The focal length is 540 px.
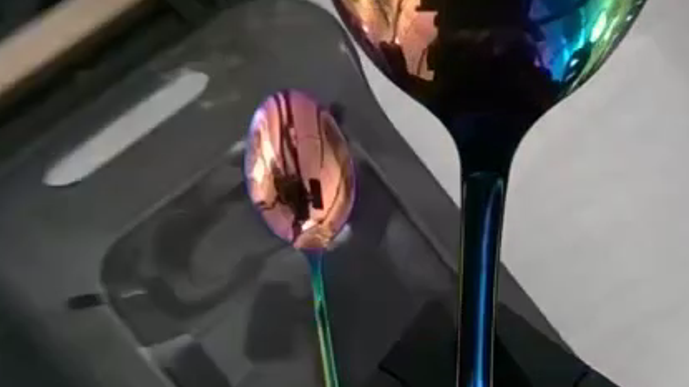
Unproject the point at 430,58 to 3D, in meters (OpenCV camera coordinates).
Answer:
(0.014, -0.021, 0.085)

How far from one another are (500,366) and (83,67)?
0.909ft

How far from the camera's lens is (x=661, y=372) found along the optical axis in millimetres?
247

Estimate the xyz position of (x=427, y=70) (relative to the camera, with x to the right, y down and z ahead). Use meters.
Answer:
(0.013, -0.019, 0.085)

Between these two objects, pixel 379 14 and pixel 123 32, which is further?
pixel 123 32

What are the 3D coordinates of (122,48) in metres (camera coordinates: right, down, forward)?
(-0.110, -0.072, 0.291)

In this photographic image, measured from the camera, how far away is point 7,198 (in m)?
0.28

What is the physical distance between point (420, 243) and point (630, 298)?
112mm

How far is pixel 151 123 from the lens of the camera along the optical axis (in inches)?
11.09

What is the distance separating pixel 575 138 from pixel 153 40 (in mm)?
223

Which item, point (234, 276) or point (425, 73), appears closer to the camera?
point (425, 73)

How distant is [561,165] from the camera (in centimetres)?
27.3

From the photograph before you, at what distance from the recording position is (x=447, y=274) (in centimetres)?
26.4

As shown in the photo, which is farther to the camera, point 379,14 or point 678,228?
point 678,228

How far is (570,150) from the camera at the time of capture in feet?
0.90

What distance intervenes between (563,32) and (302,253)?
0.658 feet

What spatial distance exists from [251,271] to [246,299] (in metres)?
0.01

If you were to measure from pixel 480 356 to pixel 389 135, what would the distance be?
208 millimetres

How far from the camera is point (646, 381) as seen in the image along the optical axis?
9.70 inches

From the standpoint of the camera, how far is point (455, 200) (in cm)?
27.3

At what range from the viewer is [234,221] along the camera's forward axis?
0.885 ft
